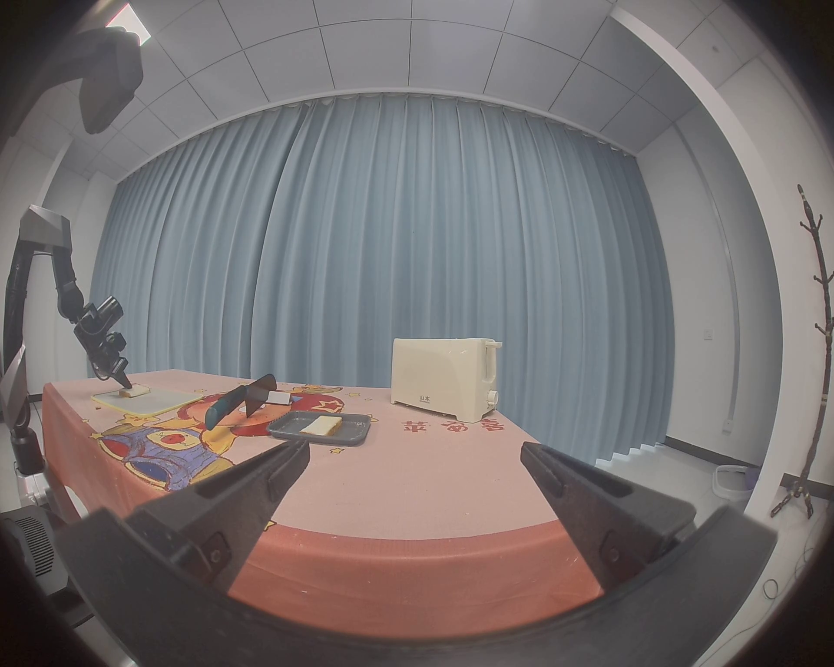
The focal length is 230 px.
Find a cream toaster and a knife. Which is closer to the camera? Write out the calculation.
Cream toaster: at (447, 376), depth ≈ 44.0 cm
Knife: at (256, 392), depth ≈ 38.9 cm
Comparison: 38.9 < 44.0
Closer to the camera: knife
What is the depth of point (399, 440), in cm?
33.3
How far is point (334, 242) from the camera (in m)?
1.223
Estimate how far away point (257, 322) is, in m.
1.149
